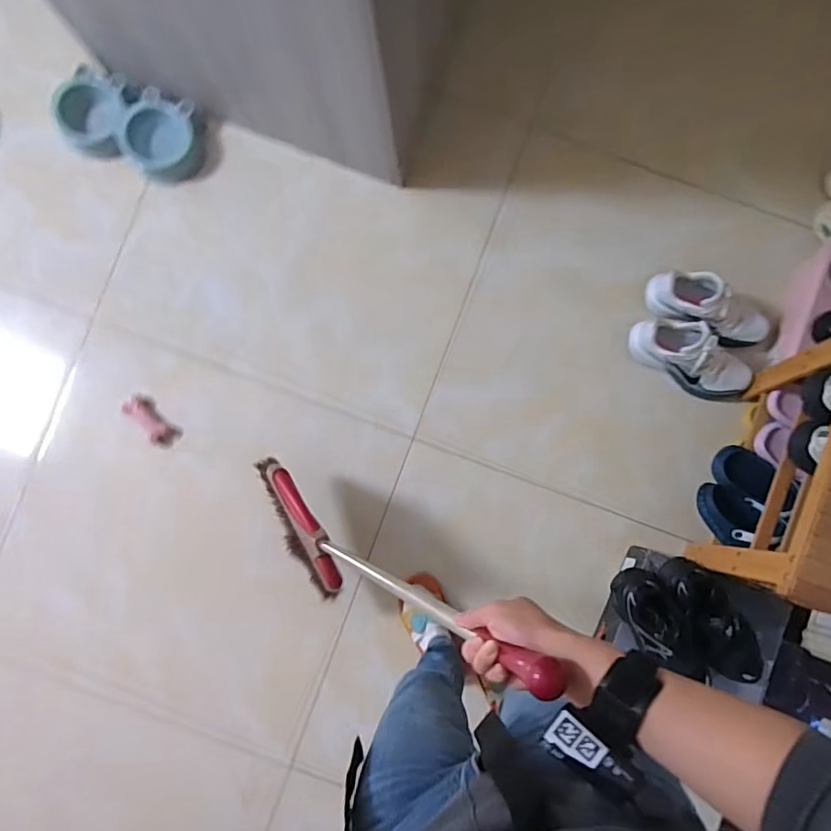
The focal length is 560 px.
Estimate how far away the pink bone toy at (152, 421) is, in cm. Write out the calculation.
Endpoints: (128, 398), (174, 444)
Physical span ≈ 15.3 cm
Span in pixels = √((174 − 128)² + (444 − 398)²) = 65 px
Depth = focal length × physical span ÷ span in pixels = 560 × 15.3 ÷ 65 = 131.8 cm
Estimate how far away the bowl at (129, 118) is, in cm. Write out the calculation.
Endpoints: (53, 98), (207, 154)
Physical span ≈ 37.3 cm
Span in pixels = √((207 − 53)² + (154 − 98)²) = 164 px
Depth = focal length × physical span ÷ span in pixels = 560 × 37.3 ÷ 164 = 127.4 cm
